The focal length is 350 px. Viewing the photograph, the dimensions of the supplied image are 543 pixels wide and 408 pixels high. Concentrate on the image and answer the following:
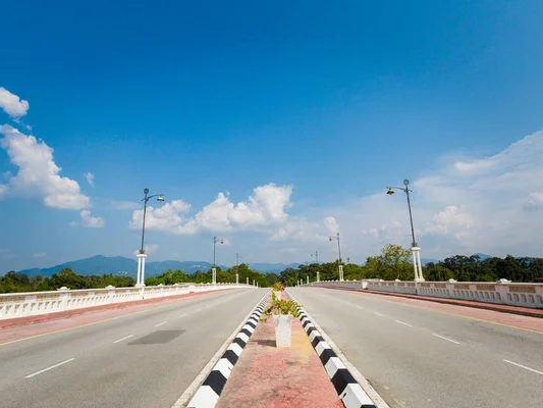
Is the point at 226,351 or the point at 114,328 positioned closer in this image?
the point at 226,351

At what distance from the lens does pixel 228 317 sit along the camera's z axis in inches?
716

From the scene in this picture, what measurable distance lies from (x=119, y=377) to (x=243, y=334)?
4.56 m

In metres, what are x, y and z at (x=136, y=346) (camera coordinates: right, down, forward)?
(-4.02, 4.23, 10.47)

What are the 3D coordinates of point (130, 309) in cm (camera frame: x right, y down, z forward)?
(-963, 727, 2420)

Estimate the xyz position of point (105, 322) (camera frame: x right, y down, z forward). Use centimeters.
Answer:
(-788, 566, 1676)

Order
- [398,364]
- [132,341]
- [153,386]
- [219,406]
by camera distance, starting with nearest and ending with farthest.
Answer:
[219,406], [153,386], [398,364], [132,341]

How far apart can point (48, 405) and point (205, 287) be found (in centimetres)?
5716

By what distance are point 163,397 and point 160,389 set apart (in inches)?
20.7

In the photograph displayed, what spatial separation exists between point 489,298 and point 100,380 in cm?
2187

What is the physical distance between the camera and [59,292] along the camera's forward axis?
20.5m

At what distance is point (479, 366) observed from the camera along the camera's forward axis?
7566 millimetres

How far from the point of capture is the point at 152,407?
530 centimetres

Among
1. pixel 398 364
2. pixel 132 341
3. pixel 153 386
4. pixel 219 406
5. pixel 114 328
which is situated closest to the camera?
pixel 219 406

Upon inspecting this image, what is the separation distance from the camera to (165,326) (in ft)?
48.7

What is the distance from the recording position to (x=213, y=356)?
8.83 m

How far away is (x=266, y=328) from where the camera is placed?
13318 millimetres

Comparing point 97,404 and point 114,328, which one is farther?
point 114,328

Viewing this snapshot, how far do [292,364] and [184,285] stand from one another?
45511 millimetres

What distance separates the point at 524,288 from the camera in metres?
18.3

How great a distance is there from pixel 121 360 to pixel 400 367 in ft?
21.2

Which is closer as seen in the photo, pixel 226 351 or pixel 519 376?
pixel 519 376

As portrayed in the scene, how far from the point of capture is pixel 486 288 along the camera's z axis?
70.2 feet
